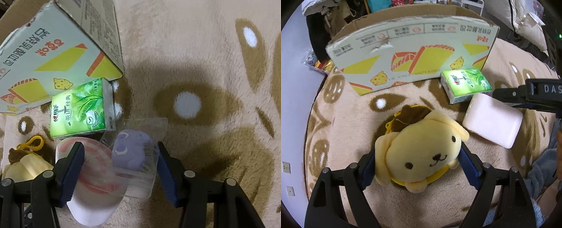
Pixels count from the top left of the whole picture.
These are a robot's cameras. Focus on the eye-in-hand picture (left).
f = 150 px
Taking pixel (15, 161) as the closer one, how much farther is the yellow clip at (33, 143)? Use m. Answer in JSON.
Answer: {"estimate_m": 0.048}
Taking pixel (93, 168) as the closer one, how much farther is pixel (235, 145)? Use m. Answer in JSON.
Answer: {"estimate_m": 0.021}
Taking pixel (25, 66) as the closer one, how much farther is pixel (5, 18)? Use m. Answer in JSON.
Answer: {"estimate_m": 0.034}
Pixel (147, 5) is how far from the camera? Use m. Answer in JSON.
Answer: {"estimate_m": 0.173}
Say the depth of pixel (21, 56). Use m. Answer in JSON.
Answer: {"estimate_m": 0.083}
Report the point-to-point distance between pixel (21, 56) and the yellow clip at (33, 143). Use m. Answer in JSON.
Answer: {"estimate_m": 0.151}
